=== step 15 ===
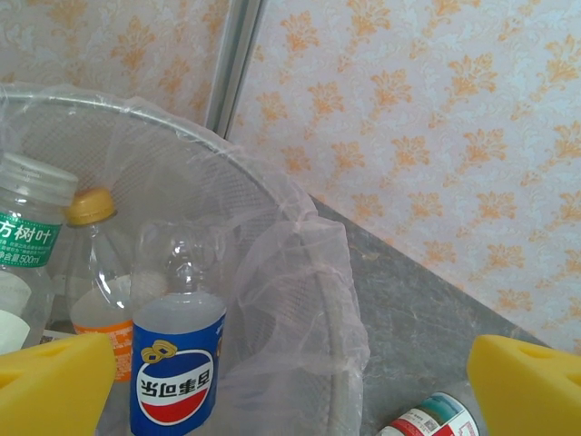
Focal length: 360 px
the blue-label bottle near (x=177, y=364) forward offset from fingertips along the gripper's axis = 0.08 meters.
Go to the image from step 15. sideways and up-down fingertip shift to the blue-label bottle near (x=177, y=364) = 0.07 meters left; 0.10 meters down.
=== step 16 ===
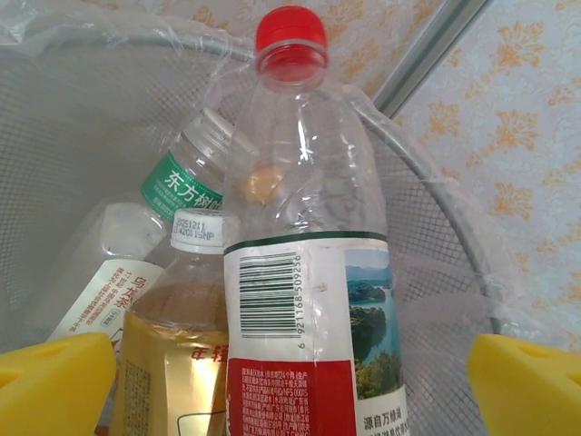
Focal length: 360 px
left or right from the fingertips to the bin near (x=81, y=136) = Left.
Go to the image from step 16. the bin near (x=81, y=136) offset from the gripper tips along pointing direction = 0.11 meters.
